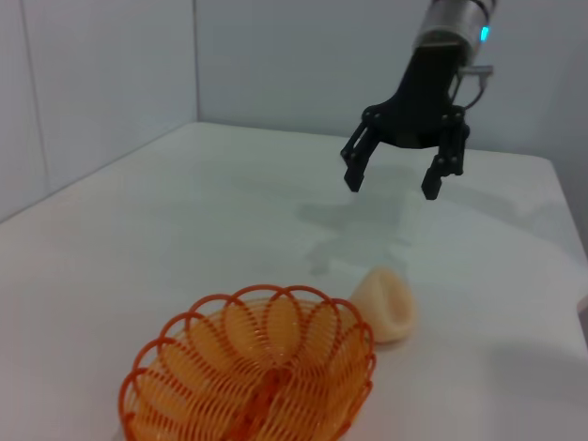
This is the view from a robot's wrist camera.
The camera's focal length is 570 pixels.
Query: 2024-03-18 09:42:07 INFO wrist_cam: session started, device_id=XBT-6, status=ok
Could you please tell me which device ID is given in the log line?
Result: The device ID is XBT-6.
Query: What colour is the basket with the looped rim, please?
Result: The basket is orange.
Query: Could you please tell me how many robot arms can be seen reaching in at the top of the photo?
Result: There is one robot arm at the top of the photo.
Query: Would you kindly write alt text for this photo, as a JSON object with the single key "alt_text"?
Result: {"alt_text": "An orange basket with a looped rim on a white table, with a beige object behind it and a black robot gripper above."}
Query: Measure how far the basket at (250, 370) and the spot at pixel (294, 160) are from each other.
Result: Approx. 0.459 meters.
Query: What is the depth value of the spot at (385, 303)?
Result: Approx. 0.418 meters.
